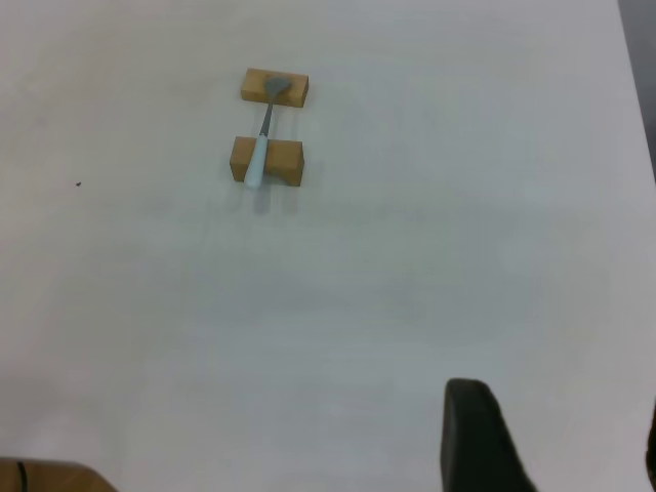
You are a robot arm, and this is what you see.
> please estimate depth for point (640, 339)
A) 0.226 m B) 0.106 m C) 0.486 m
C
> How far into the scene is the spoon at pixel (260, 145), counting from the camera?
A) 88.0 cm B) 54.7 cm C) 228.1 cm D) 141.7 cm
B
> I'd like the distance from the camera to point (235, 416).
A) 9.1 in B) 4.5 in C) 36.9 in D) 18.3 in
D
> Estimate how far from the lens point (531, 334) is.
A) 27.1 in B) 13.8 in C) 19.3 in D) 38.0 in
C
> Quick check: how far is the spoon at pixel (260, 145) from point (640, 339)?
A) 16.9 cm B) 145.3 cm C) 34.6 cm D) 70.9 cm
C
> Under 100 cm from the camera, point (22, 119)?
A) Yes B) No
A
